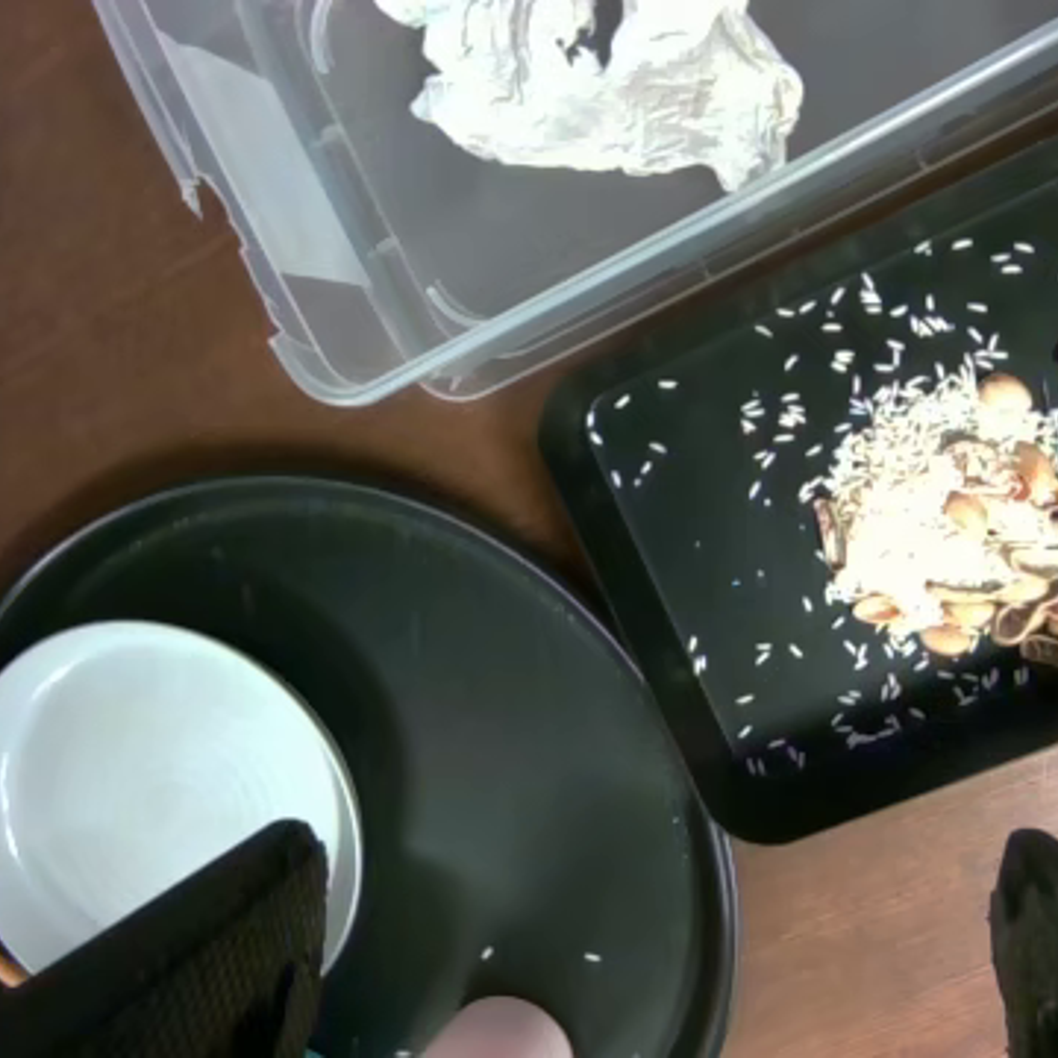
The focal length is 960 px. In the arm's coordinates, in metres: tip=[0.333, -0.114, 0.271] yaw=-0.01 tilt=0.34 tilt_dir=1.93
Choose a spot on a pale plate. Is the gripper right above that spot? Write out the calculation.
Pale plate: pixel (142, 750)
Spot straight below the gripper: (746, 541)
Offset right in the picture ≈ -0.261 m
Offset up in the picture ≈ -0.100 m
Picture right, in the arm's axes = (cos(yaw), sin(yaw)) = (cos(-0.01), sin(-0.01)) = (1.000, -0.010)
Picture up, in the arm's axes = (-sin(yaw), cos(yaw)) = (0.010, 1.000)
Move = offset right × picture right + offset up × picture up = -0.261 × (1.000, -0.010) + (-0.100) × (0.010, 1.000) = (-0.262, -0.097) m
New position = tip + move = (0.333, -0.114) + (-0.262, -0.097) = (0.071, -0.211) m
Distance to move = √((-0.262)² + (-0.097)²) = 0.279 m
Lined up (within 0.02 m)? 0.279 ≥ 0.02, so no
